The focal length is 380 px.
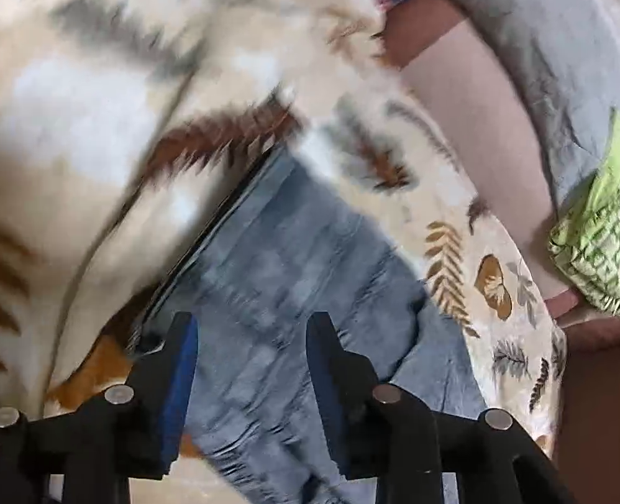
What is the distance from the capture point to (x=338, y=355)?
3.95 inches

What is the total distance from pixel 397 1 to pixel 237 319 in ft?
2.13

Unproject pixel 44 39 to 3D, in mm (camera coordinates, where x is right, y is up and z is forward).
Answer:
(-164, 135, 171)

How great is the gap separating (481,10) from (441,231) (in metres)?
0.41

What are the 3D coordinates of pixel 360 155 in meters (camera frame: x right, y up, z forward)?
(0.054, 0.098, 0.387)

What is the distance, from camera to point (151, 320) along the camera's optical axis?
6.70 inches

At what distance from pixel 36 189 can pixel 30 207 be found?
0.036 ft

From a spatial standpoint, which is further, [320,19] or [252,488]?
[320,19]

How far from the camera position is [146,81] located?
218 mm

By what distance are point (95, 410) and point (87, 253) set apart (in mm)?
123

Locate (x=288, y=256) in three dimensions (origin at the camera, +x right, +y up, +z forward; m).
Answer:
(-0.012, -0.003, 0.217)

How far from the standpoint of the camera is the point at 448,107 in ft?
2.09

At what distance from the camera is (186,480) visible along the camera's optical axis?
17.5 centimetres

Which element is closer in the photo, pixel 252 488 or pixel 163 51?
pixel 252 488

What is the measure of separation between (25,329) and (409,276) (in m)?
0.24

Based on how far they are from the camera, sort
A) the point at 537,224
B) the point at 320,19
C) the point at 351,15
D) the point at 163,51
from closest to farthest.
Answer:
the point at 163,51 → the point at 320,19 → the point at 351,15 → the point at 537,224

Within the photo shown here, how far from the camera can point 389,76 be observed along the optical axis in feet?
1.78

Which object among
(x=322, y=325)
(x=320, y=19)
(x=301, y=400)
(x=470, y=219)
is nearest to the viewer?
(x=322, y=325)

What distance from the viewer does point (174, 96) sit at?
23.0 centimetres

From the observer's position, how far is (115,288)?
170 millimetres

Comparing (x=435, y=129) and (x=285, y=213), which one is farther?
(x=435, y=129)

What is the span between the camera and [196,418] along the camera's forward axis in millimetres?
172
